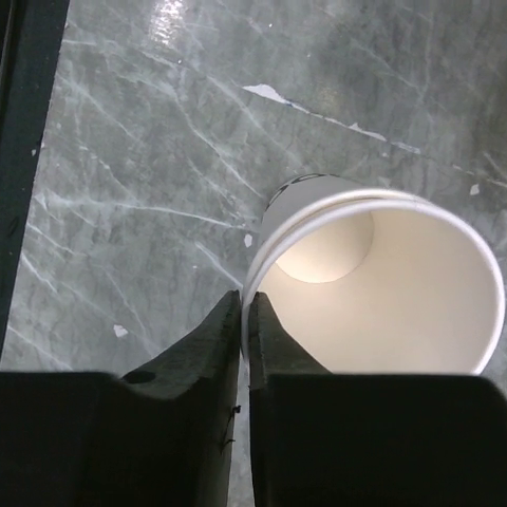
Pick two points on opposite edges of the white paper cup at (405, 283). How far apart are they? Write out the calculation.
Real span ≈ 8.2 cm
Endpoints: (253, 262), (504, 298)
Apparent span = √((504 - 253)² + (298 - 262)²) = 254 px
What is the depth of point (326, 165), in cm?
24.9
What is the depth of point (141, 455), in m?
0.042
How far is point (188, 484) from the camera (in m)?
0.063
